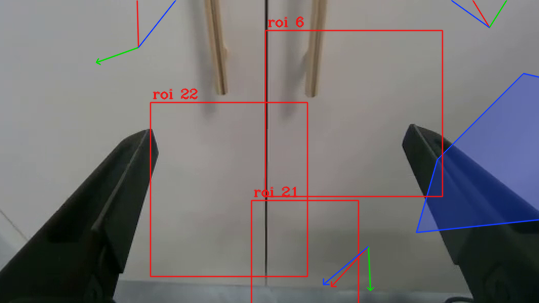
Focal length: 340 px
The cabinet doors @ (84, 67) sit 303 mm from the camera.
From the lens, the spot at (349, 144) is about 376 mm away.
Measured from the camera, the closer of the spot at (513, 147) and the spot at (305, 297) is the spot at (513, 147).
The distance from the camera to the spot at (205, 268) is 596 mm.
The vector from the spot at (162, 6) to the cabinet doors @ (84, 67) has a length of 101 mm.
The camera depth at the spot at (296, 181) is 422 mm.
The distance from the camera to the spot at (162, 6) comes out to 265 mm.
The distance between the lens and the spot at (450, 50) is 294 mm.
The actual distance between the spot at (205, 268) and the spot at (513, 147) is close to 493 mm.
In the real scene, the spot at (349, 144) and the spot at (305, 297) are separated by 517 mm, point to point.
